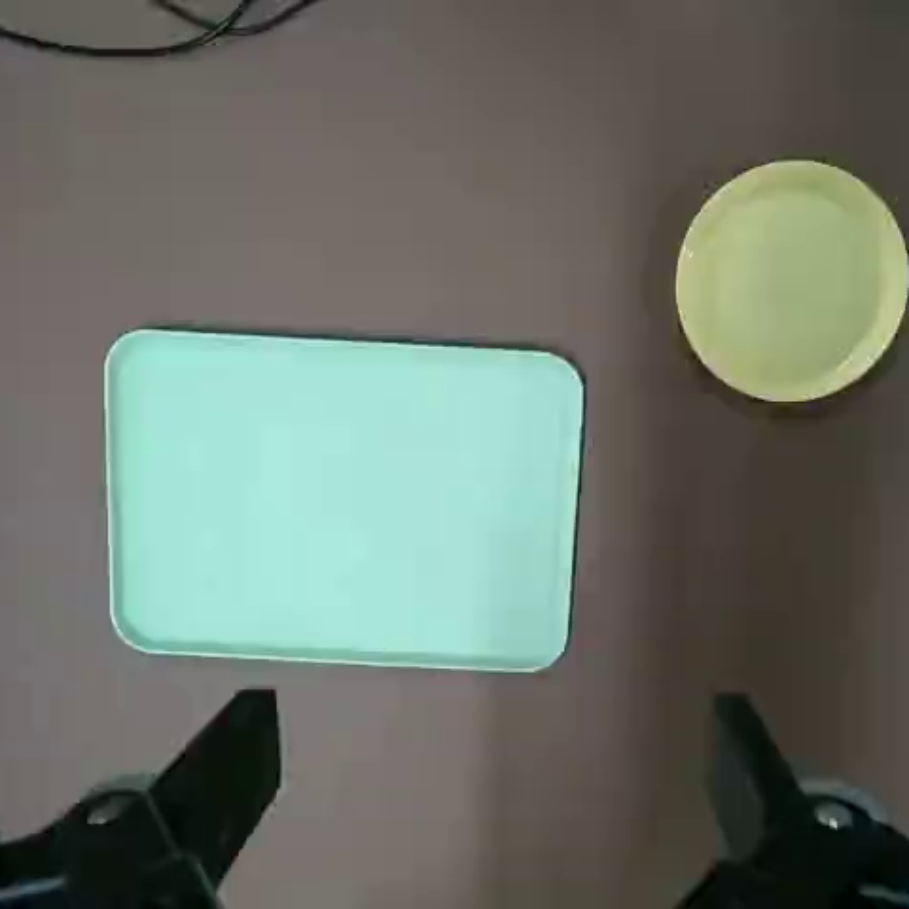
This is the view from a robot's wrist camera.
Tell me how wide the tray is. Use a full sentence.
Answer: To fit around the tray, the fingers should spread 271 millimeters.
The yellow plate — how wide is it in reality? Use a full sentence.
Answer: The estimated width of the yellow plate is 191 millimeters.
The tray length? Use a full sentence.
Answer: The actual length of the tray is close to 389 millimeters.
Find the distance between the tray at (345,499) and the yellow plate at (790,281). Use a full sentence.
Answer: The tray and the yellow plate are 403 millimeters apart.
